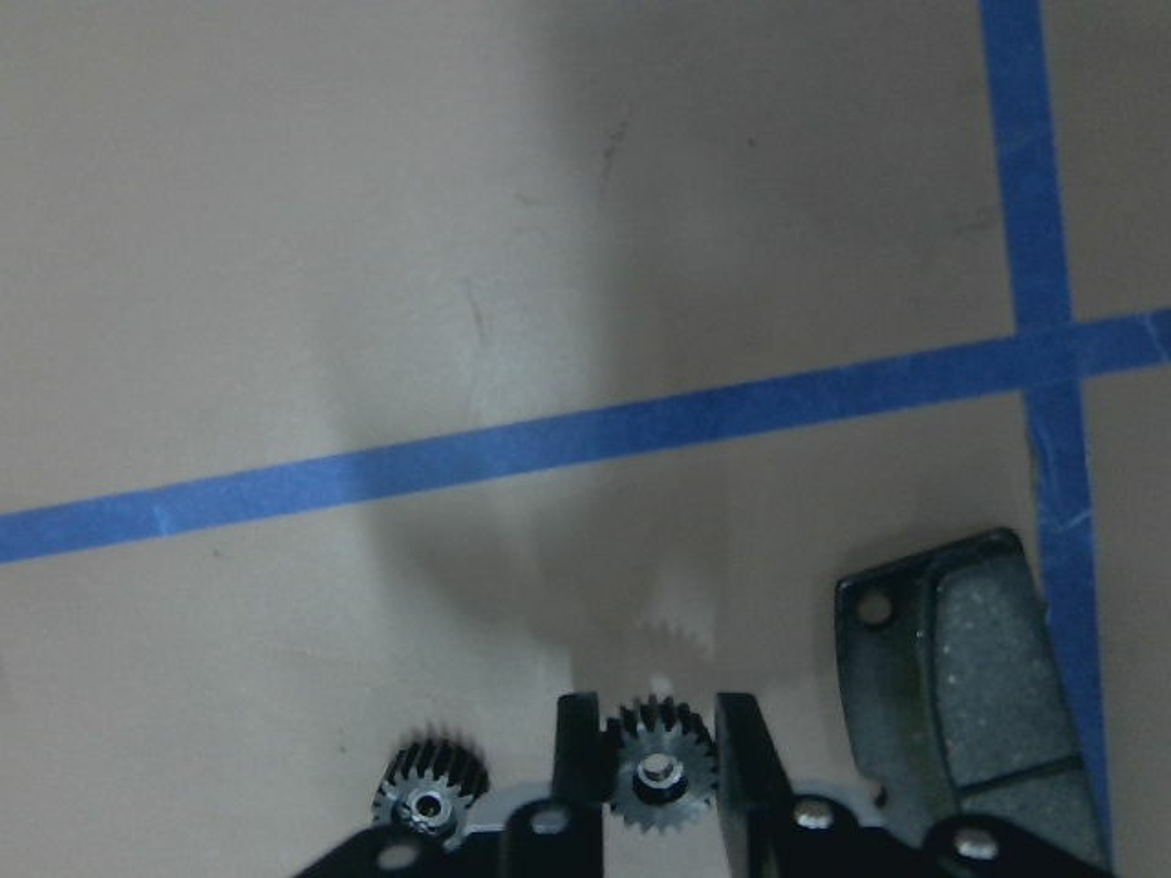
camera range to the gear located at (665,781):
13.4 centimetres
